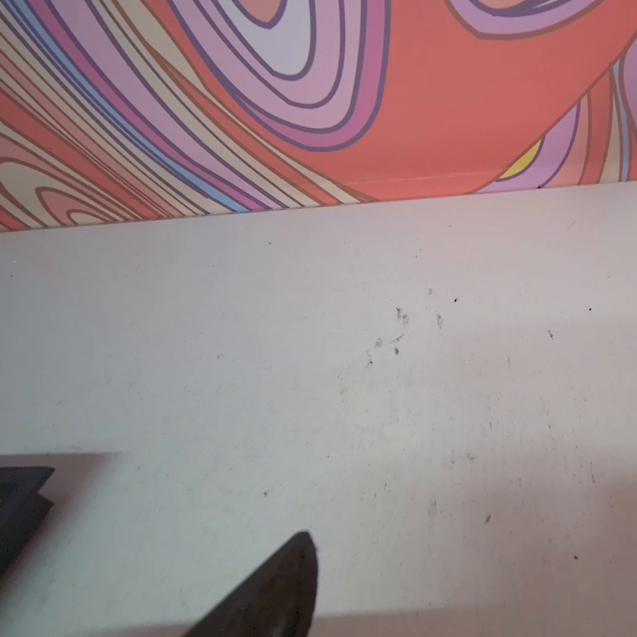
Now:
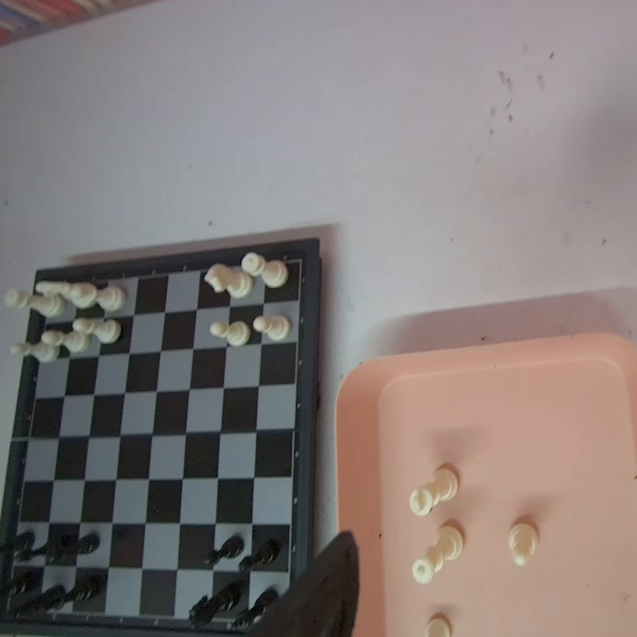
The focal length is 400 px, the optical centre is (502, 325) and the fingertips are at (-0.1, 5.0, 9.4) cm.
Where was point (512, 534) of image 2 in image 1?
out of view
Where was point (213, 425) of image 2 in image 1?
out of view
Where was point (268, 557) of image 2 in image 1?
out of view
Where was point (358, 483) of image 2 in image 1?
out of view
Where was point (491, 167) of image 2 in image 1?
[357, 401]
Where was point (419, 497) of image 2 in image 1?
out of view
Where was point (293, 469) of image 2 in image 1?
out of view
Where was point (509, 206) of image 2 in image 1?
[363, 454]
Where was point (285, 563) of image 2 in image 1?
out of view
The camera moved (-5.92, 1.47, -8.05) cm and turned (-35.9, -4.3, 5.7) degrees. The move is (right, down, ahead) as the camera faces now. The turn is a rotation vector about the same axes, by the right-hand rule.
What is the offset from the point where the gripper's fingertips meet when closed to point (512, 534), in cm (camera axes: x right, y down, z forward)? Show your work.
Match in image 1: out of view, so can't triangulate
Depth by eye ≈ 24.5 cm
Right of the camera ≈ 0.6 cm
Down from the camera ≈ 12.0 cm
Offset = (right, down, depth) - fingertips = (0.6, 12.0, 24.5) - (-0.1, 5.0, 9.4) = (0.7, 7.0, 15.1) cm
Is that point where the fingertips would close? no
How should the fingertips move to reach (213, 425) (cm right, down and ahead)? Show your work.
Match in image 1: out of view, so can't triangulate
Depth by eye ≈ 27.6 cm
Right of the camera ≈ -19.9 cm
Down from the camera ≈ 6.5 cm
Offset = (right, down, depth) - fingertips = (-19.9, 6.5, 27.6) - (-0.1, 5.0, 9.4) = (-19.8, 1.5, 18.2) cm
Is that point where the fingertips would close? no
